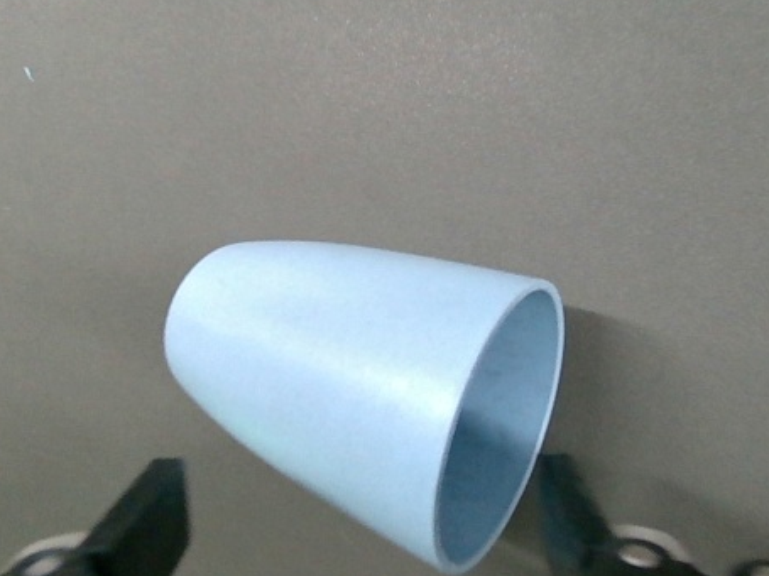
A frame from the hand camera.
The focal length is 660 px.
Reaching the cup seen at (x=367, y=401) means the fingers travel 0.2 cm to the right, 3.2 cm up and 1.6 cm back.
